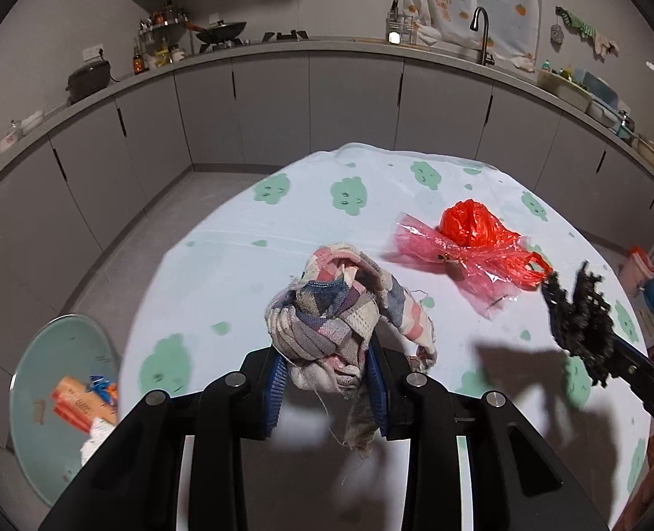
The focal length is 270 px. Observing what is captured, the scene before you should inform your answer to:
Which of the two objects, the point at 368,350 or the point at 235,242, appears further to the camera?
the point at 235,242

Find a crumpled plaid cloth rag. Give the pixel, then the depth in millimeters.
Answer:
[328,317], 96 millimeters

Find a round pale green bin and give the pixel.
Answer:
(40, 369)

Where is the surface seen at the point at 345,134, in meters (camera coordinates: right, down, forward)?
(0.094, -0.654, 1.229)

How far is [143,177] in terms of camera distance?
1.146 m

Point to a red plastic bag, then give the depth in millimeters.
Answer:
(472, 234), 229 millimeters

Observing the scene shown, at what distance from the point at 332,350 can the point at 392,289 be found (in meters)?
0.040

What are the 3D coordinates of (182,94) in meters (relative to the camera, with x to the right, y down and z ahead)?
(-0.839, -0.994, 1.165)

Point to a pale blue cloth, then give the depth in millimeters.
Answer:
[280,256], 240 millimeters

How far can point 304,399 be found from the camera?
15.7 cm

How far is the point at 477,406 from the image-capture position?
2.65 inches

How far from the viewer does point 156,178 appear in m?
1.252

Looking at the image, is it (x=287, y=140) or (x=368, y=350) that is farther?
(x=287, y=140)

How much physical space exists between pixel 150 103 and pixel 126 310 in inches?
41.34

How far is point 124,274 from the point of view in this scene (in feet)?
3.265

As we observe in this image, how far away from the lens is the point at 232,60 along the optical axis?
1.000 metres

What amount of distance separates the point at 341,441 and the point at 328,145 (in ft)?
4.476

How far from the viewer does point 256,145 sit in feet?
4.492

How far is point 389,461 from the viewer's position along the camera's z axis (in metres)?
0.129

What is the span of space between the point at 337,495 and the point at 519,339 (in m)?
0.189

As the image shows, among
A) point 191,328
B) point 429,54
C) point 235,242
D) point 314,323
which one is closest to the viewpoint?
point 314,323
